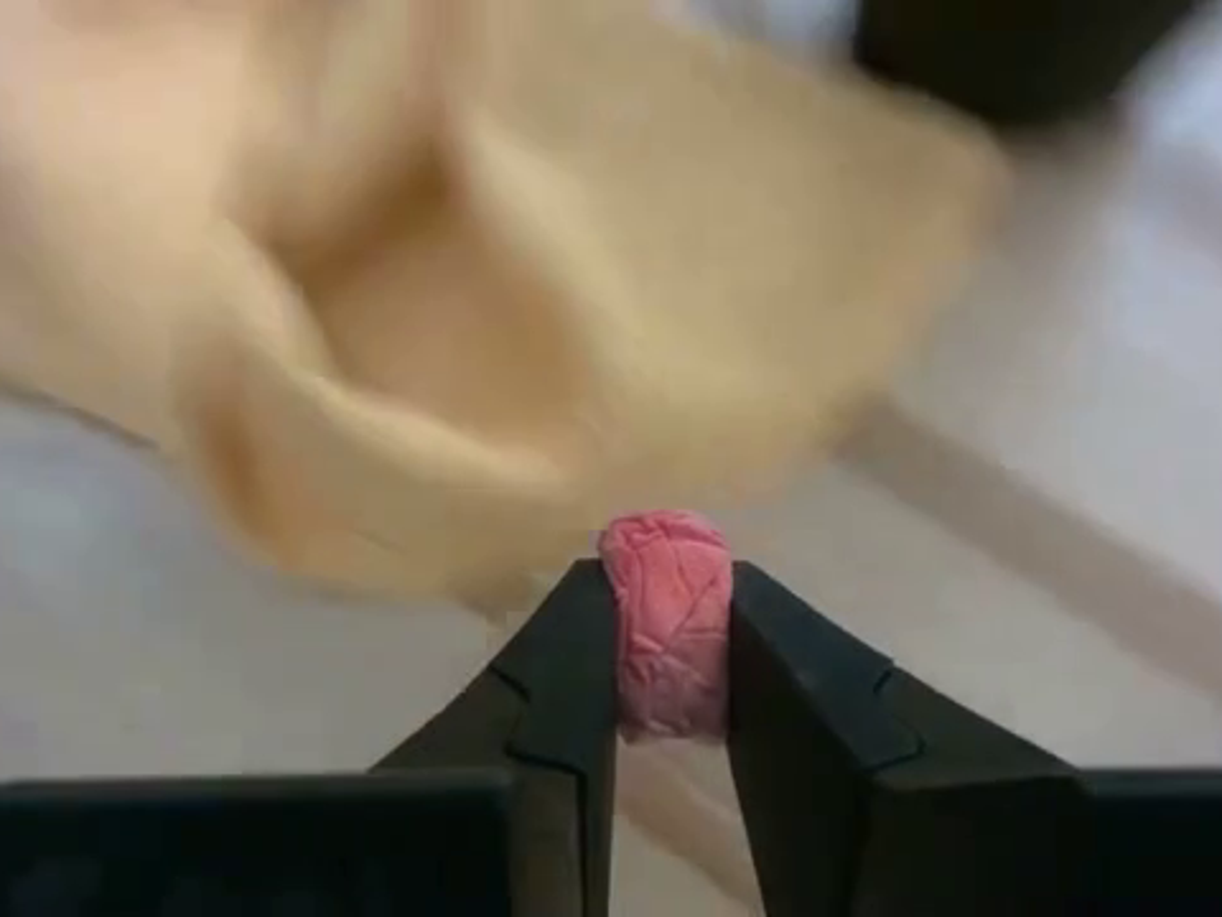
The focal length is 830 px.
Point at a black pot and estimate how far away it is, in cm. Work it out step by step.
Pixel: (1024, 62)
Edge pixels: (859, 63), (1139, 63)
Span in pixels = 1139 - 859 = 280 px
True span ≈ 6.4 cm
Depth = focal length * true span / span in pixels = 830 * 6.4 / 280 = 19.0 cm
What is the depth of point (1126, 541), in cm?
17.5
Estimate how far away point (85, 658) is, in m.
0.17
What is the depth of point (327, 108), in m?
0.18
